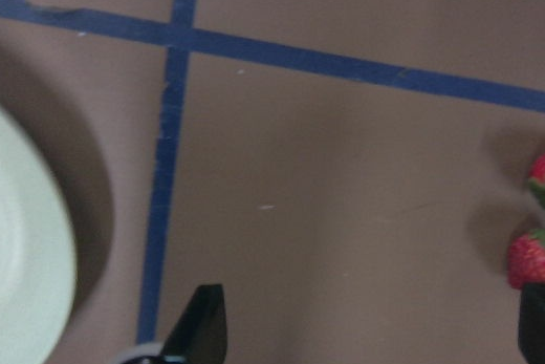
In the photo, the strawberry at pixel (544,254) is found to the right of the gripper.
